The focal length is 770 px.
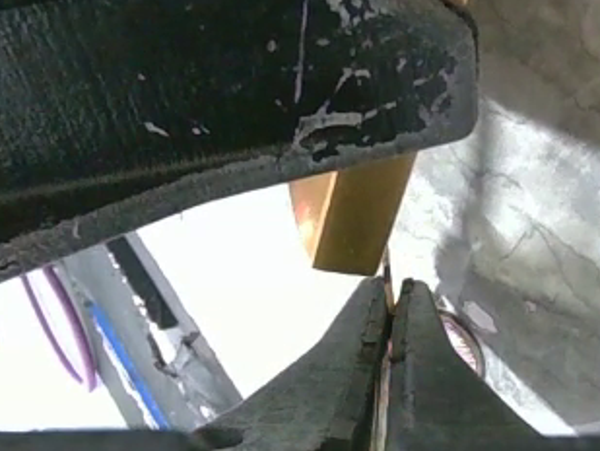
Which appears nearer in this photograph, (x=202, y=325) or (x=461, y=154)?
(x=461, y=154)

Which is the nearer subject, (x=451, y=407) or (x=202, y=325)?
(x=451, y=407)

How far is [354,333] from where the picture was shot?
0.373ft

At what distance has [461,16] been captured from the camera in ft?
0.235

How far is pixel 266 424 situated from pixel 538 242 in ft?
0.210

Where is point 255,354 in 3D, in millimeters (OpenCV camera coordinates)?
(-14, 42, 254)

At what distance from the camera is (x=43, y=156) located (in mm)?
76

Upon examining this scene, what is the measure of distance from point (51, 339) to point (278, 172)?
49.1 cm

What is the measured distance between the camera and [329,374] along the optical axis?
0.098m

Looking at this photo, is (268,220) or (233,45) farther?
(268,220)

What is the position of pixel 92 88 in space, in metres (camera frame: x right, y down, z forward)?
(-0.018, -0.012, 0.072)

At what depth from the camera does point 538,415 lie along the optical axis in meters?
0.140

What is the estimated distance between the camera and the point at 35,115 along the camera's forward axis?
7.3 centimetres

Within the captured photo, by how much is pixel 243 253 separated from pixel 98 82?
16.4 centimetres

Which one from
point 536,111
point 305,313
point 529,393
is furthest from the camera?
point 305,313

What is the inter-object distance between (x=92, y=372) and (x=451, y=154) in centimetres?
35.8

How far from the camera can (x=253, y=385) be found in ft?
0.871

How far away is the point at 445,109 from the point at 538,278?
0.063 metres

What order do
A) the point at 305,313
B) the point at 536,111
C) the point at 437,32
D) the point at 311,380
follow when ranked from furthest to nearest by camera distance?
the point at 305,313 → the point at 536,111 → the point at 311,380 → the point at 437,32

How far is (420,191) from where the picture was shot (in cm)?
14.9

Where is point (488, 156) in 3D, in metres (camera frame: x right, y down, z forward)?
(0.033, -0.012, 0.129)

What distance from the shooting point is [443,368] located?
0.097 m

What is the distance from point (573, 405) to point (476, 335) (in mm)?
25
